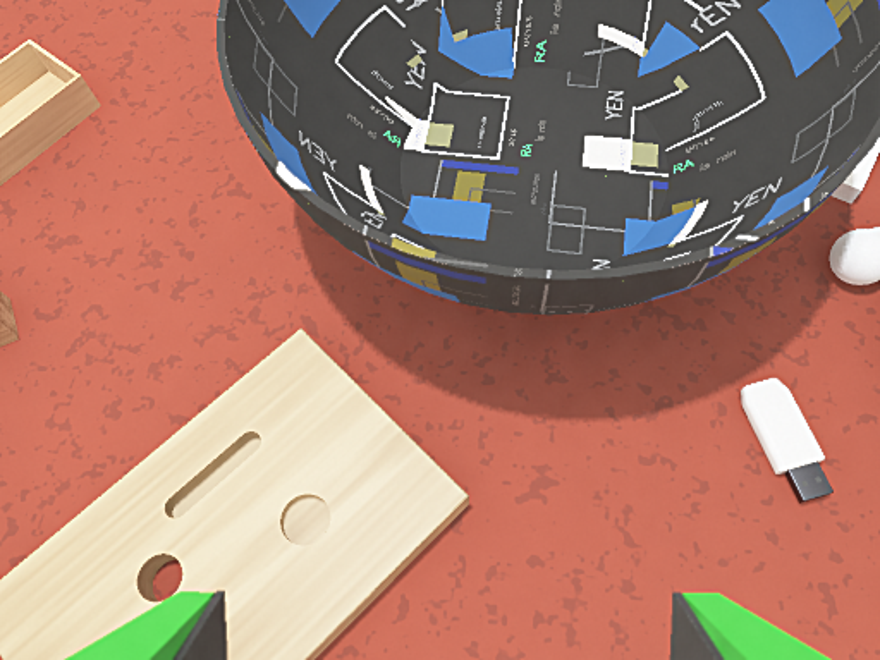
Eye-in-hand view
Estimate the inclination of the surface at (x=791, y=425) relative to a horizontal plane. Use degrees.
0
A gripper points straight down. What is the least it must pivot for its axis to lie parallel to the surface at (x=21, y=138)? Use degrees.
0
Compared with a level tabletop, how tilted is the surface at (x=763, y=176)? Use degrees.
56
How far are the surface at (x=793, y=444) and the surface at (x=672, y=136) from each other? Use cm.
15.1
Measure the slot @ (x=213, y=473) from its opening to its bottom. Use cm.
0.8
